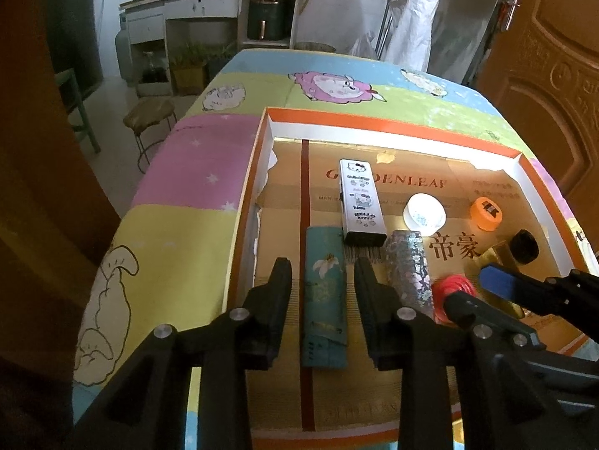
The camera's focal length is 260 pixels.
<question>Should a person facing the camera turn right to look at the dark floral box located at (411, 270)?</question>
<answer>no</answer>
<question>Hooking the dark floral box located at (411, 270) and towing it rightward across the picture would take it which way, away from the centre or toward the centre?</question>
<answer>away from the centre</answer>
